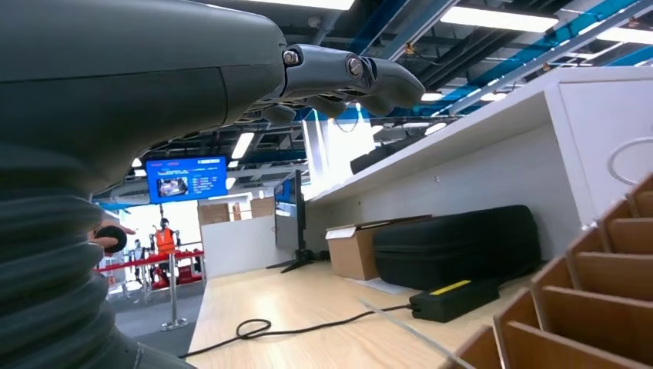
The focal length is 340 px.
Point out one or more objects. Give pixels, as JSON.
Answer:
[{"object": "organiser", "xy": [601, 292]}]

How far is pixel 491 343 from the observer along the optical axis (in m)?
0.14
